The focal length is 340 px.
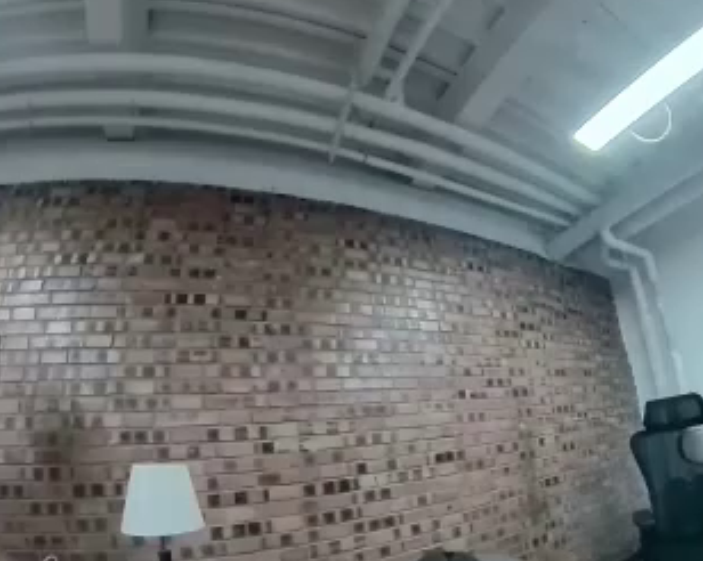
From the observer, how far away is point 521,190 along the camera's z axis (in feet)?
6.67

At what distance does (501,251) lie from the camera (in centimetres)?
223.8

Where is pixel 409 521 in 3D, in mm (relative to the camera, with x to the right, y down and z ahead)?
(206, 1017, 1215)

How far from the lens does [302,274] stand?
1676 millimetres

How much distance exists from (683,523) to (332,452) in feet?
5.59

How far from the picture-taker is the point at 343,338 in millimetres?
1573

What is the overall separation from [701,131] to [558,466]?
2.43 meters

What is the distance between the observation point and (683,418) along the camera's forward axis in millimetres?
1102

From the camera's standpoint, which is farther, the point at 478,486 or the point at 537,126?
the point at 537,126

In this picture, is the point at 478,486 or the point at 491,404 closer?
the point at 478,486

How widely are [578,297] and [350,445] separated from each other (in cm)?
214.2

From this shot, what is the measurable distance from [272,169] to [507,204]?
1413mm

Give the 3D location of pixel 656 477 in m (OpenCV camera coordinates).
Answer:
(1.448, 0.880, 1.036)

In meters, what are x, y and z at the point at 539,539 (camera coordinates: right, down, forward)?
(0.962, 1.356, 1.284)

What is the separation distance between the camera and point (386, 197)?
210.8 centimetres

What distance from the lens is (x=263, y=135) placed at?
5.638 ft

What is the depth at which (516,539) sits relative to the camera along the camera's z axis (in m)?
1.26

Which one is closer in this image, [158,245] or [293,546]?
[293,546]

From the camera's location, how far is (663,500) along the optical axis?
0.95 m

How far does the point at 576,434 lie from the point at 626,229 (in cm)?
160.0

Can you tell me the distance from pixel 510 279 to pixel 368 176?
1.10 meters
